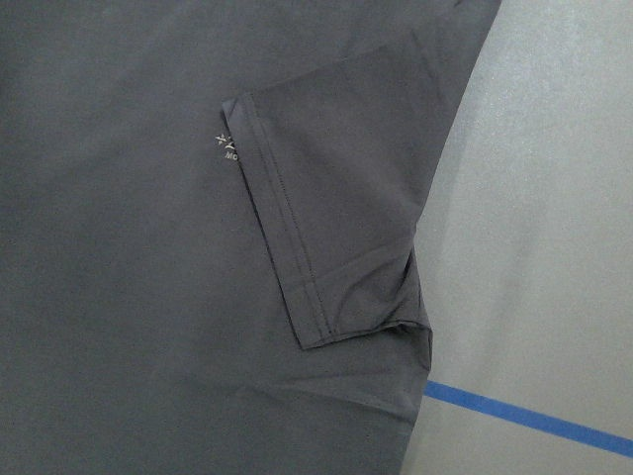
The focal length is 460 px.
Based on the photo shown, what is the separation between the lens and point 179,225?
1.026ft

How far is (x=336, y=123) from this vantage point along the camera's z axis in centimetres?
30.6

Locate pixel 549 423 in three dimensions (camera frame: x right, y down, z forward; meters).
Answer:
(0.140, 0.113, 0.276)

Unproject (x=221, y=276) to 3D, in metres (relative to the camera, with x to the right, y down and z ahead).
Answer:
(-0.065, 0.027, 0.306)

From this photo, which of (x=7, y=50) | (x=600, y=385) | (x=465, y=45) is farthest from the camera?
(x=7, y=50)

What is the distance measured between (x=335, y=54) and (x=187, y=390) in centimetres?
24.6

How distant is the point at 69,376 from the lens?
31.1cm

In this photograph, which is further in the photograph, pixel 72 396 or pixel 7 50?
pixel 7 50

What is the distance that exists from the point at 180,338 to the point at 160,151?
5.10 inches

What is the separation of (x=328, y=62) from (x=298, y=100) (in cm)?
3.3

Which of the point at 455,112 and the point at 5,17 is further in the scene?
the point at 5,17

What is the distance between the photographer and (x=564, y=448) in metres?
0.273

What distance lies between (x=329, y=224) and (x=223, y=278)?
0.263ft

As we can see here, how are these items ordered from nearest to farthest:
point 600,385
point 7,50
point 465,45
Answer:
point 600,385 → point 465,45 → point 7,50

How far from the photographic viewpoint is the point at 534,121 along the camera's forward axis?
0.294 metres

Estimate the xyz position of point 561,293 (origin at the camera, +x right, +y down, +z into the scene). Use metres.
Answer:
(0.150, 0.035, 0.282)

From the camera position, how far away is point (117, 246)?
0.316 metres

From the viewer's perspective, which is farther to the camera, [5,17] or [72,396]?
[5,17]

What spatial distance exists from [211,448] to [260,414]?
0.040 meters

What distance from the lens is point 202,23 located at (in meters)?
0.326

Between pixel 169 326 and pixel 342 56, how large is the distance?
0.216 metres

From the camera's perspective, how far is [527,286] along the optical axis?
28.5 centimetres

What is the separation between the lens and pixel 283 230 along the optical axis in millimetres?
302
